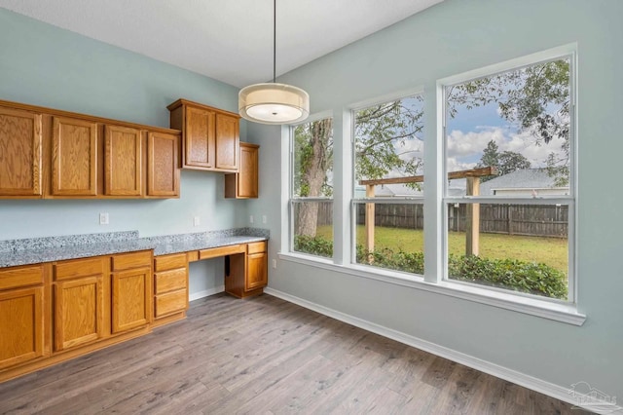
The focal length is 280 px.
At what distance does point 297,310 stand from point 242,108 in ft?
8.51

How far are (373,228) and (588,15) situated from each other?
237 centimetres

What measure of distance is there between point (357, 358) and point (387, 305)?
63 centimetres

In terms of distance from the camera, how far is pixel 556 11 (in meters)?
2.06

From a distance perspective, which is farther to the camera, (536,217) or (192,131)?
(192,131)

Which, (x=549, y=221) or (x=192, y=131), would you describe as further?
(x=192, y=131)

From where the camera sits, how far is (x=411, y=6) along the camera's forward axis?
2.63m

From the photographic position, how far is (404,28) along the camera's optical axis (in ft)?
9.29

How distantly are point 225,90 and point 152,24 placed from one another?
146 centimetres

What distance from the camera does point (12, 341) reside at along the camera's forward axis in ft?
7.28

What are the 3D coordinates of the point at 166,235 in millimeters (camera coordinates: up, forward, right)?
(-363, 3717, -1892)

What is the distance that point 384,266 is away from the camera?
317cm

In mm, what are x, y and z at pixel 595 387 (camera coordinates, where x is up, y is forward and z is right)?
(-1213, 1918, 1916)

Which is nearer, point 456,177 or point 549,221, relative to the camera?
point 549,221

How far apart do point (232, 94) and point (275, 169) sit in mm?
1422

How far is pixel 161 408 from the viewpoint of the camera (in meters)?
1.93

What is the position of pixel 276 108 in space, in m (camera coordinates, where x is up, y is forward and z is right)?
(0.73, 2.09, -0.25)

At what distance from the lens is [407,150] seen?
118 inches

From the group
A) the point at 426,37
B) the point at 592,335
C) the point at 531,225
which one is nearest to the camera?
the point at 592,335

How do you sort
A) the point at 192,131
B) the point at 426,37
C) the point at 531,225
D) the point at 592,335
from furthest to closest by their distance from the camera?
the point at 192,131 > the point at 426,37 > the point at 531,225 > the point at 592,335

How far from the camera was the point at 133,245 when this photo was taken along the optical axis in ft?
9.81

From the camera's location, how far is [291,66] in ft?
12.6

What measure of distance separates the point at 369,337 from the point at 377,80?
8.88 feet
